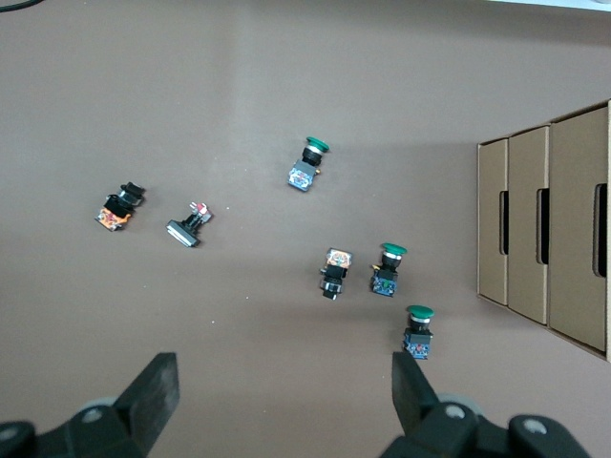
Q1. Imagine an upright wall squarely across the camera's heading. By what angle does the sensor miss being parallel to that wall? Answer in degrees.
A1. 87

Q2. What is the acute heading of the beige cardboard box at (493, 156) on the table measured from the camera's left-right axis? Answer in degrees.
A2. 89

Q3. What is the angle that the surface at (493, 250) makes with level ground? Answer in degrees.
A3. 89

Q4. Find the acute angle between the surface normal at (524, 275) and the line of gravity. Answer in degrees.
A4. 89

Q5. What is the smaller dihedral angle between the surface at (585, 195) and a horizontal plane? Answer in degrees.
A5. 90

